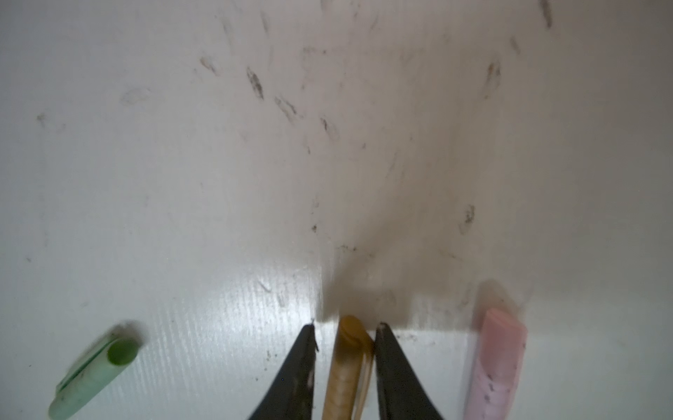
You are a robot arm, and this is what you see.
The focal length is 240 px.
- gripper-frame offset to the pale green pen: left by 113 millimetres / down by 23 millimetres / forward by 3 millimetres
